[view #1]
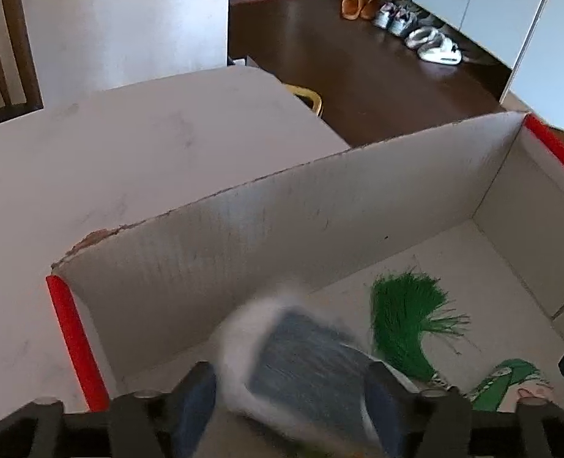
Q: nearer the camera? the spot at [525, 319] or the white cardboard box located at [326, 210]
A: The white cardboard box located at [326, 210]
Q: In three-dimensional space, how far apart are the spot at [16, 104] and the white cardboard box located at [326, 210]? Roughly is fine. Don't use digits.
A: Ninety-five centimetres
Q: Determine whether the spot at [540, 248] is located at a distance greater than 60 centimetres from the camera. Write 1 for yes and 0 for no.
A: 0
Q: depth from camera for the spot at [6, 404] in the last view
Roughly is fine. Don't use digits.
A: Twenty-two centimetres
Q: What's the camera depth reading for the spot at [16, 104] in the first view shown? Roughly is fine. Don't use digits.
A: Eighty-nine centimetres
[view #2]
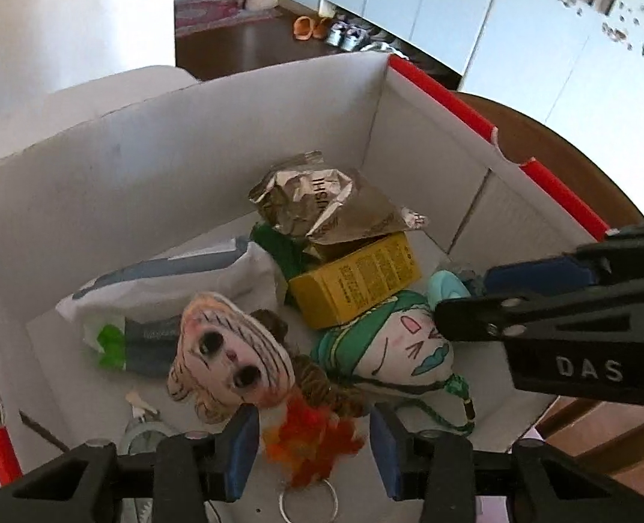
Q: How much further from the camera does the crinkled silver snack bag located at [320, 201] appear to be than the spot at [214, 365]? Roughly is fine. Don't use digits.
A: Seven centimetres
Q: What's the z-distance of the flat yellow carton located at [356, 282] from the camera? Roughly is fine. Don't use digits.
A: Twenty-three centimetres
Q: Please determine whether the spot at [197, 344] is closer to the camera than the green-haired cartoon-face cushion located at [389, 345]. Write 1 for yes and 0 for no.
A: 1
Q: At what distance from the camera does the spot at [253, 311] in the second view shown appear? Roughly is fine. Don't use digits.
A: Twenty-one centimetres
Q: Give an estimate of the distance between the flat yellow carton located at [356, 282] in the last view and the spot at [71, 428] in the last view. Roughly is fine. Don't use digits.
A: Seventeen centimetres
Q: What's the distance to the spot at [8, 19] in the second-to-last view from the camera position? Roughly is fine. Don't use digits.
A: Seventy-three centimetres
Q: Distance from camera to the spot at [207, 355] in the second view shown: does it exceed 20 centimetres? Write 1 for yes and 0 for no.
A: 0
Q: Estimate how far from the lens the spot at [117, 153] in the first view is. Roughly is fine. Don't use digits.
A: Thirty-four centimetres
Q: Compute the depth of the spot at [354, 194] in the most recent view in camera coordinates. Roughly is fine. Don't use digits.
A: Twenty-three centimetres
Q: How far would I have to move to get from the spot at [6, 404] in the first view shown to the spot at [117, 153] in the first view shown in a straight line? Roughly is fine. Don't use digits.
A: Twenty-one centimetres
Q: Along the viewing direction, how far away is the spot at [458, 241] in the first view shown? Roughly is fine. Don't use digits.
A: Thirty-one centimetres
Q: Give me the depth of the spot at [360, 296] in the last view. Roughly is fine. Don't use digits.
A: Twenty-three centimetres
